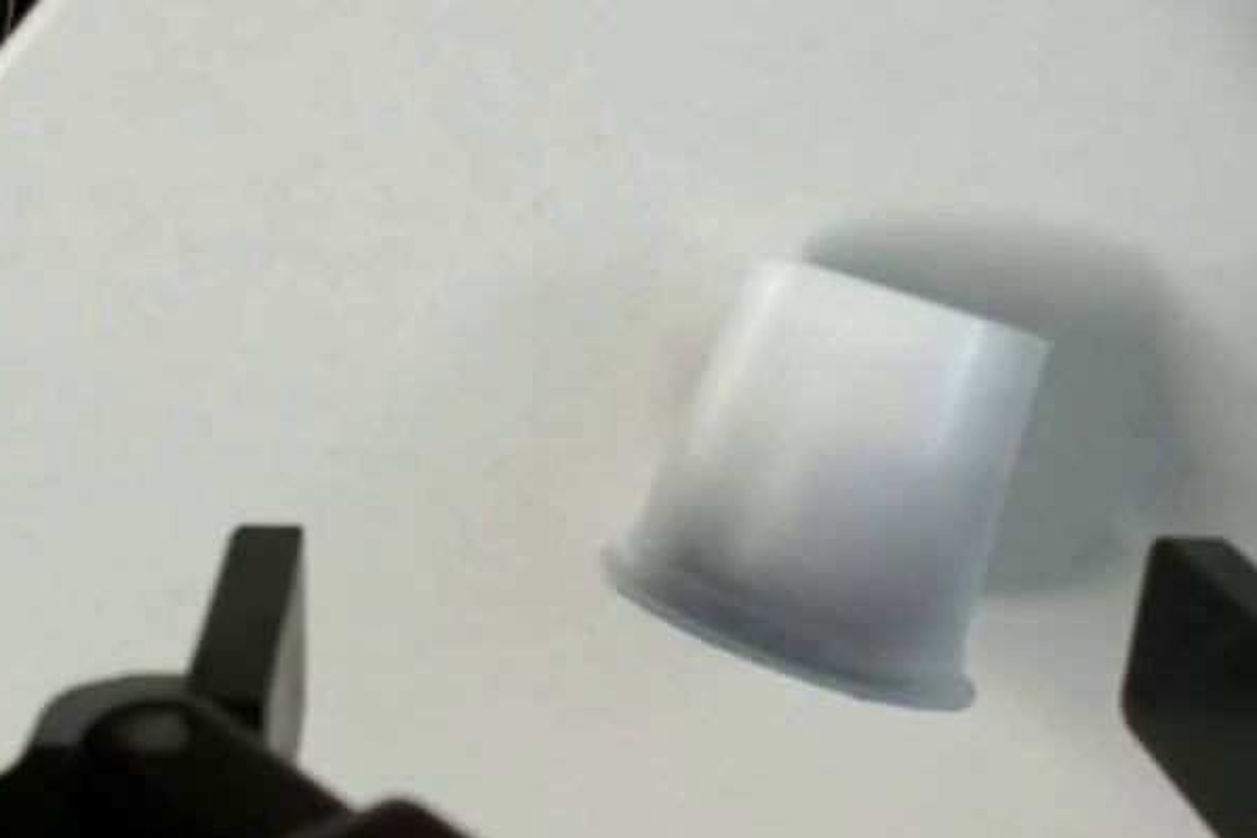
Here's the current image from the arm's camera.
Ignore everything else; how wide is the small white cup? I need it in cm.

3.9 cm

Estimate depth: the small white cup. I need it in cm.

18.2 cm

